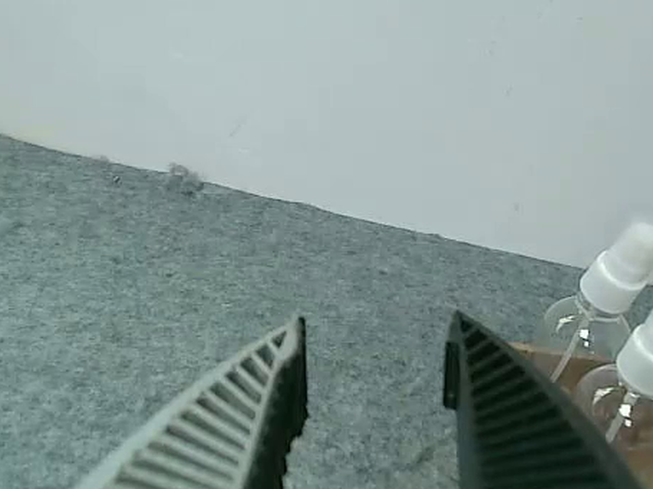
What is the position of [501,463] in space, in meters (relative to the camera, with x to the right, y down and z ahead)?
(0.024, 0.030, 0.089)

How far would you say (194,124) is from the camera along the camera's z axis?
0.518 metres

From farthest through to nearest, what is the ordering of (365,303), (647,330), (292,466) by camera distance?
(365,303)
(292,466)
(647,330)

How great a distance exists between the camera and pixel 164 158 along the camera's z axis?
21.20 inches

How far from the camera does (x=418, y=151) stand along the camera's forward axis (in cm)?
49.1

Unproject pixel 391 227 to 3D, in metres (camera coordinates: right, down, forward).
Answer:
(0.053, -0.014, 0.523)

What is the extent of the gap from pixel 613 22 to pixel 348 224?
0.790 ft

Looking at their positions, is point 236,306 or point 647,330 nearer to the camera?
point 647,330

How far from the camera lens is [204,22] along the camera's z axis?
0.474 metres

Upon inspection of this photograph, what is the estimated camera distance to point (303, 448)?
12.87 inches

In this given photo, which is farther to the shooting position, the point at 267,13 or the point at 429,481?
the point at 267,13

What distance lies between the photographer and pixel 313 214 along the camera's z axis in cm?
52.2

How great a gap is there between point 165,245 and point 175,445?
1.239 ft

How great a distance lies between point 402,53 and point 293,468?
290mm

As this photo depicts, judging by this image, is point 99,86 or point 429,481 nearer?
point 429,481

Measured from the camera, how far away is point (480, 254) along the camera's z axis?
1.663 feet

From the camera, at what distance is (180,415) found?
9.9 cm

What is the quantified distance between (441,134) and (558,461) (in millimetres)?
413

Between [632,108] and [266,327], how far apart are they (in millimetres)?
295

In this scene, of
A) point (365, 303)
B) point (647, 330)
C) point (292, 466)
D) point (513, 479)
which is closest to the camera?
point (513, 479)

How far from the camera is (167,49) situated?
491 millimetres

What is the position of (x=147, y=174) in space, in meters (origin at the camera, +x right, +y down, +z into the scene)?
(-0.146, -0.058, 0.540)

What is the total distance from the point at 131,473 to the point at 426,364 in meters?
0.317
